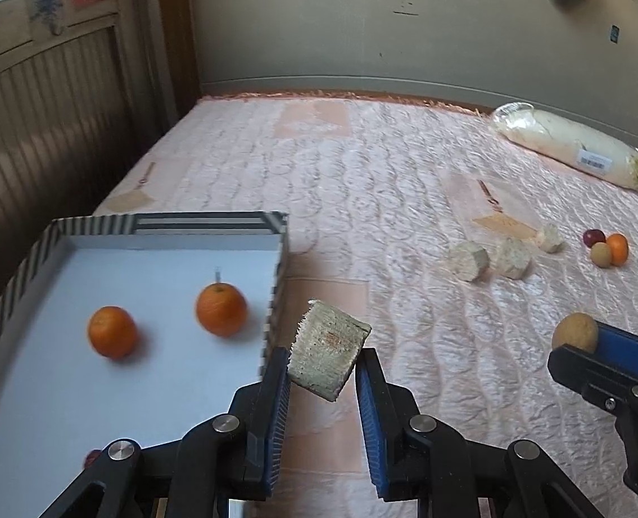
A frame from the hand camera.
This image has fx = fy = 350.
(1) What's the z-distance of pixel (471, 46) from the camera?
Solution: About 617 mm.
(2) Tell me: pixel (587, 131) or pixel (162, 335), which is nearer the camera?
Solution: I'd say pixel (162, 335).
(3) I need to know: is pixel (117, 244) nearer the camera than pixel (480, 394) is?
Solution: No
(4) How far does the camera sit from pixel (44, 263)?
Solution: That's 237 mm.
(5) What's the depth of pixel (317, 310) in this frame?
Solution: Approximately 111 mm.
